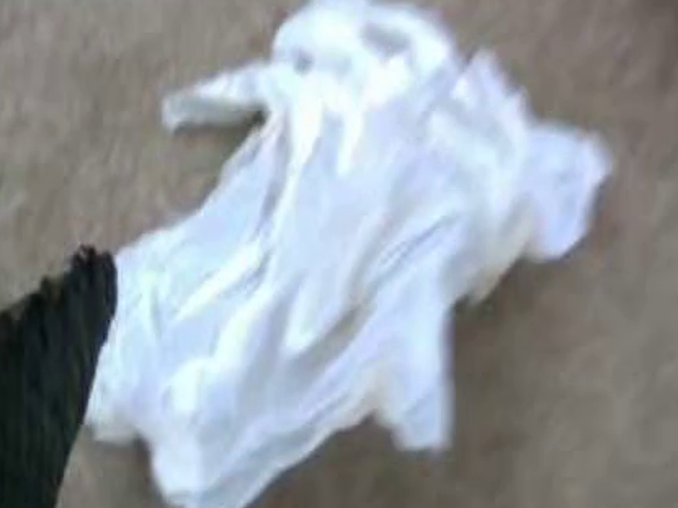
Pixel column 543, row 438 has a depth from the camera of 168 mm.
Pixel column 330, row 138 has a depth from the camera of 173 mm.
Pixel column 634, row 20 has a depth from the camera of 220 mm.
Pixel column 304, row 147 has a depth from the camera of 175 mm.
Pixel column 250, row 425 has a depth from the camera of 147 mm.
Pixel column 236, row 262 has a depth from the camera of 172 mm.
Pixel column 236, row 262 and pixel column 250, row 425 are 34 mm apart.
